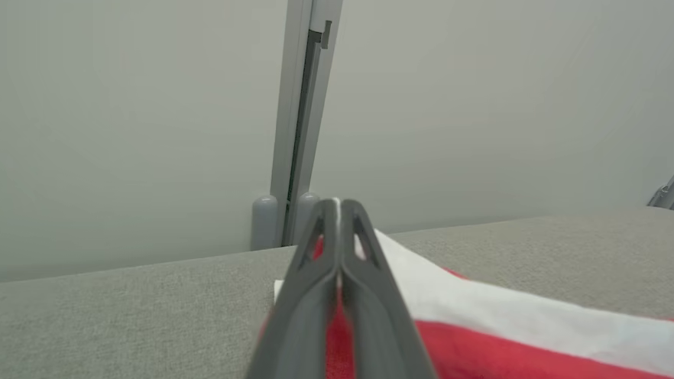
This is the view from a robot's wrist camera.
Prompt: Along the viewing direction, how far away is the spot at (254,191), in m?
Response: 0.572 m

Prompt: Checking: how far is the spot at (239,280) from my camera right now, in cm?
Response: 29.0 cm

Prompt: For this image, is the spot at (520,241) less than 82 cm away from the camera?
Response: Yes

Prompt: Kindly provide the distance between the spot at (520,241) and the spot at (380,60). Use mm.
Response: 301 mm

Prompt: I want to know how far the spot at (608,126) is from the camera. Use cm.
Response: 74.4 cm

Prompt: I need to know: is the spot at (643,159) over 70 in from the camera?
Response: No

